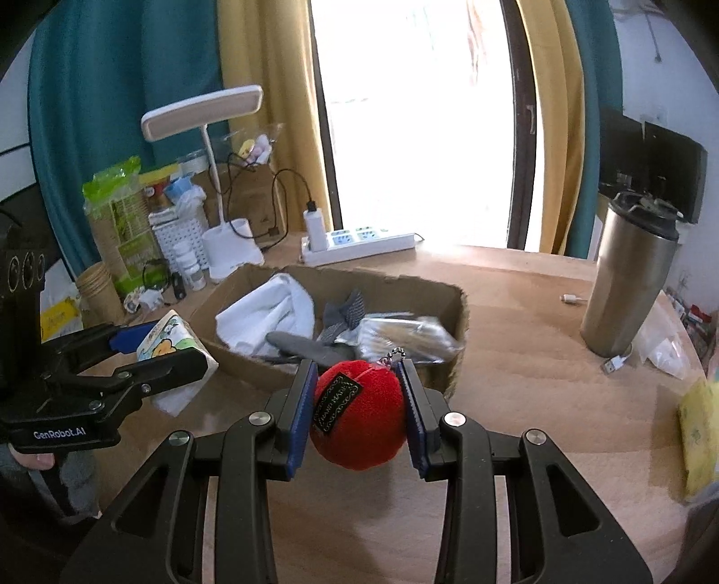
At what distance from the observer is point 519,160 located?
90.1 centimetres

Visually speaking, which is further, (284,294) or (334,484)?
(284,294)

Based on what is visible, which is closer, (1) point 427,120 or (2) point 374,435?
(2) point 374,435

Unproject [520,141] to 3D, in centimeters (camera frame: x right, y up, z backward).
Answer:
(66.8, 61.7, -84.9)

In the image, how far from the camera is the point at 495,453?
63mm

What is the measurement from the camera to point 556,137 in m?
0.568

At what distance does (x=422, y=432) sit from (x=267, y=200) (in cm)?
52.4

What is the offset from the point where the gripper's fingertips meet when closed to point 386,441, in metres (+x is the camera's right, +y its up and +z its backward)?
(0.011, -0.019, 0.037)

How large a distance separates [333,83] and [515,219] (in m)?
1.136

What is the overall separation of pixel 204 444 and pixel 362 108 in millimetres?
1524

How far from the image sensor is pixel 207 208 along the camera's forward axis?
1.578ft

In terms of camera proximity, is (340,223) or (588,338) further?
(340,223)

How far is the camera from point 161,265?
441mm

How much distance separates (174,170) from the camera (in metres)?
0.395

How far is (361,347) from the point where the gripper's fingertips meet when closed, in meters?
0.069

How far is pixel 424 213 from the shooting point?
139.8cm

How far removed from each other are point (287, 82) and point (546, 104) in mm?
719

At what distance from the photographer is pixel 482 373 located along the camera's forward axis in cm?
23.5

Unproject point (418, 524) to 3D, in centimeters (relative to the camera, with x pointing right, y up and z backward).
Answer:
(4.3, -15.7, -13.6)

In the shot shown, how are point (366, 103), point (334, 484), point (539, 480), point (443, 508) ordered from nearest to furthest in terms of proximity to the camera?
point (539, 480) < point (443, 508) < point (334, 484) < point (366, 103)

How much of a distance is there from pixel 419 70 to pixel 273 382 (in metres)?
1.559

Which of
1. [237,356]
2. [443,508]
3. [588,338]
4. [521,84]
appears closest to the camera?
[443,508]

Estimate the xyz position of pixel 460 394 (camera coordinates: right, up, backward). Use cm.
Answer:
(9.2, -8.9, -22.1)

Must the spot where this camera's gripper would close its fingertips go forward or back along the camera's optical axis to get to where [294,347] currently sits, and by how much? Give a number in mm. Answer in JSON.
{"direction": "forward", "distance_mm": 68}

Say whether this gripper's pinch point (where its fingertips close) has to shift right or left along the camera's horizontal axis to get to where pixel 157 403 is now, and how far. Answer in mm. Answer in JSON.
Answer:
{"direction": "left", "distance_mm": 113}

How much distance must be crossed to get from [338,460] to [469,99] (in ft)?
5.395

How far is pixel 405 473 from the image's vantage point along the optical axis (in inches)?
6.76
